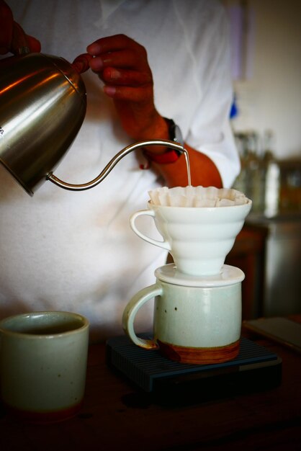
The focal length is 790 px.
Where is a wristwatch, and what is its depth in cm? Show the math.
Pixel: (168, 151)
Edge pixels: (159, 163), (178, 125)
Span in the image = √((178 - 159)² + (163 - 125)²) = 42 px
Actual span ≈ 5.3 cm
Depth = focal length × actual span / span in the image = 790 × 5.3 / 42 = 99.7 cm
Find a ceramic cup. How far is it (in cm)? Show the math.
Pixel: (191, 315)
Edge pixels: (122, 317), (240, 314)
Span in the image = √((240 - 122)² + (317 - 314)²) = 118 px
Actual span ≈ 12.2 cm
Depth = focal length × actual span / span in the image = 790 × 12.2 / 118 = 81.7 cm
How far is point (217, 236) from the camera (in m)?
0.81
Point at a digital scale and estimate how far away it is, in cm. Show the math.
Pixel: (194, 377)
Edge pixels: (107, 364), (280, 377)
Span in the image = √((280 - 107)² + (377 - 364)²) = 173 px
Actual span ≈ 17.7 cm
Depth = focal length × actual span / span in the image = 790 × 17.7 / 173 = 80.8 cm
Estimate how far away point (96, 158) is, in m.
1.04
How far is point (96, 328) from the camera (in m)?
1.07
